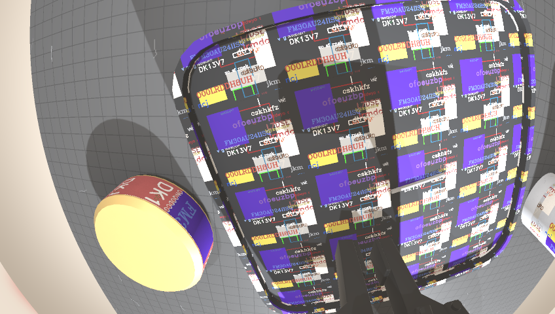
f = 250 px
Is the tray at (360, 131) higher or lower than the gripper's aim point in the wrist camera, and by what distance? up by 4.6 cm
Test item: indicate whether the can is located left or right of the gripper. left
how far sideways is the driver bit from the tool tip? right by 4.4 cm
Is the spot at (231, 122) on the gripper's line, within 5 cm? no
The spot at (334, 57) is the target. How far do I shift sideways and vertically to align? left by 1.5 cm / up by 8.5 cm
